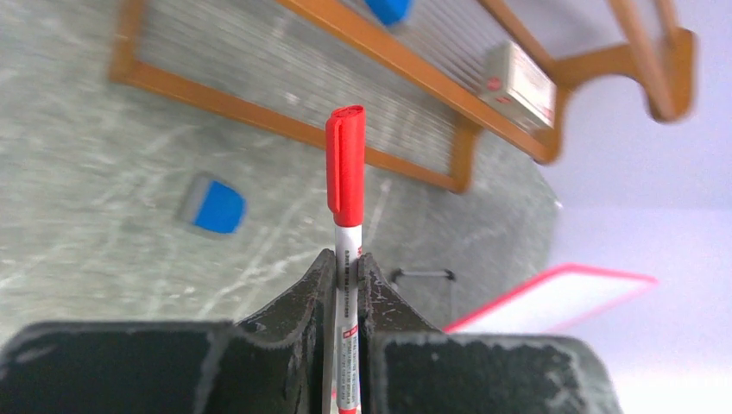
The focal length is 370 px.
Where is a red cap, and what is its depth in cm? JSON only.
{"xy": [346, 122], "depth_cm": 12.1}
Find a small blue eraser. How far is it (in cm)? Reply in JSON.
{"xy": [214, 206], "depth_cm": 33.4}
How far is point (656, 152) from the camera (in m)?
0.697
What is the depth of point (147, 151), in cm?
31.4
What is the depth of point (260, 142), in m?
0.386
